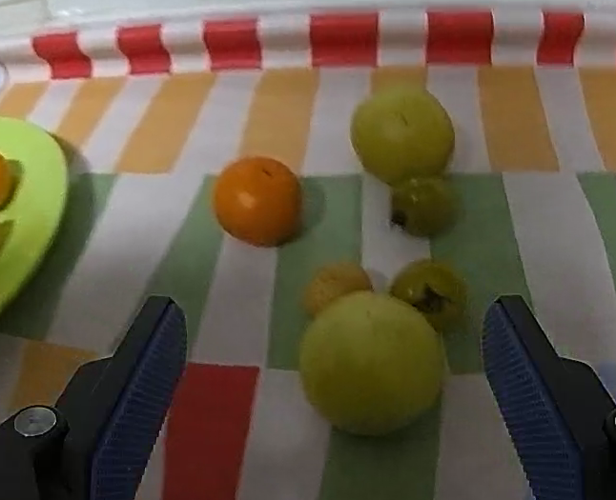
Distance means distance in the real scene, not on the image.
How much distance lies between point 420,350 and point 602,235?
0.13 meters

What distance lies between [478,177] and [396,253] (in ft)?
0.22

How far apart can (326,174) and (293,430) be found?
0.14 m

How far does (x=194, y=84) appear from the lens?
0.38m

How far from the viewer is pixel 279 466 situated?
199 mm

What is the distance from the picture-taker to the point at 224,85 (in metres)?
0.37

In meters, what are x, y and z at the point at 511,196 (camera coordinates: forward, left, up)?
(0.277, -0.100, 0.024)

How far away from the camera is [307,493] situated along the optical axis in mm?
191

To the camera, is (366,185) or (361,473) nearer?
(361,473)

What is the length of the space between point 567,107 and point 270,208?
0.20 meters

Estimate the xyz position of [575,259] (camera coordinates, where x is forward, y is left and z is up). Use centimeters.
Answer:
(24.5, -11.9, -0.7)

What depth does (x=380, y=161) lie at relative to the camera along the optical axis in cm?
27.3

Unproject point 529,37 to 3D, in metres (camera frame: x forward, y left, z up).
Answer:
(0.339, -0.143, 0.133)

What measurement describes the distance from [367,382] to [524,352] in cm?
9.2

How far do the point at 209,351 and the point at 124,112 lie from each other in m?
0.20

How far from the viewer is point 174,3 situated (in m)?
0.38

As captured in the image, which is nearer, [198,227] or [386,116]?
[386,116]

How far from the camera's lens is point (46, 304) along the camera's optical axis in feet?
0.85

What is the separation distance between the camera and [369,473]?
0.19 meters

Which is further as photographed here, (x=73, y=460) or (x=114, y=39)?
(x=114, y=39)

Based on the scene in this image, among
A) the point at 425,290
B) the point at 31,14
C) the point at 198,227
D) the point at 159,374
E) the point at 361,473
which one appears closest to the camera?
the point at 159,374

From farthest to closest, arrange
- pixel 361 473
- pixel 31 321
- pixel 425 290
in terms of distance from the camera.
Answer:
pixel 31 321 → pixel 425 290 → pixel 361 473

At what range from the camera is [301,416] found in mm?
212
